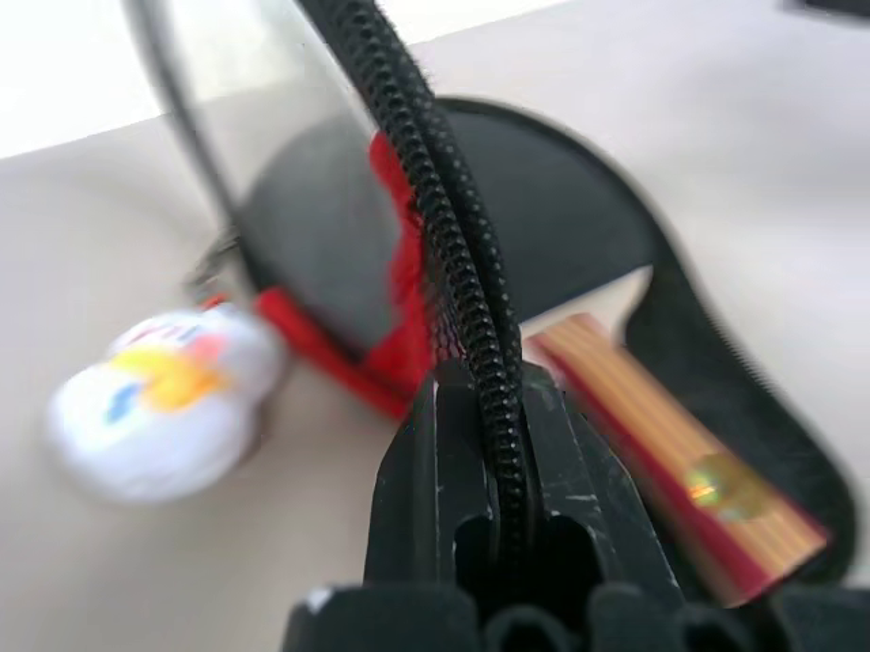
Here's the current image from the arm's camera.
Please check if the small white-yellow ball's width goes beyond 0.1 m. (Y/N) N
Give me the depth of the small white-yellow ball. 0.159 m
